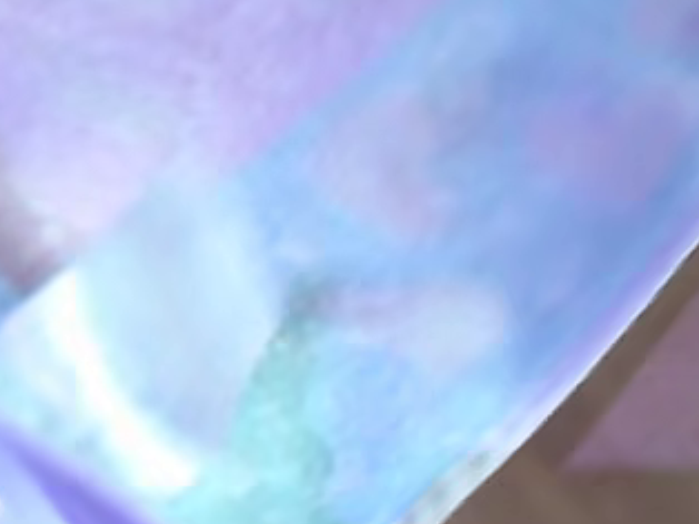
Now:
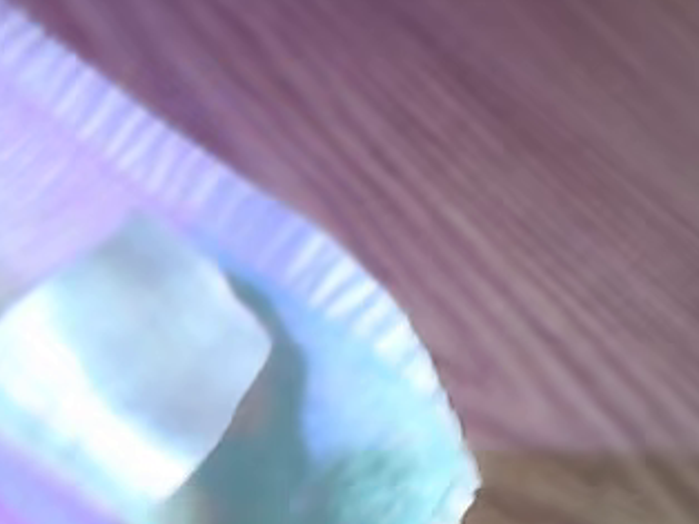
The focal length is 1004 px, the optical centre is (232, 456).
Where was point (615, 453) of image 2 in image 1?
out of view
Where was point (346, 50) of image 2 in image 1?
out of view
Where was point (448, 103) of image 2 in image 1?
out of view
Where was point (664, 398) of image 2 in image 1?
out of view
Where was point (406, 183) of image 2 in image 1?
out of view
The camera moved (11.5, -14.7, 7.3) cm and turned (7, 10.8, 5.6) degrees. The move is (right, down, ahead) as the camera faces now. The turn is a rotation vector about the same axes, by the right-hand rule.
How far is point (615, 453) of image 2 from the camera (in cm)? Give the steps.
In image 1: out of view, so can't triangulate
Estimated depth ~ 20.2 cm
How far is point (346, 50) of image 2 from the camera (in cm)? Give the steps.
In image 1: out of view, so can't triangulate
Estimated depth ~ 21.1 cm
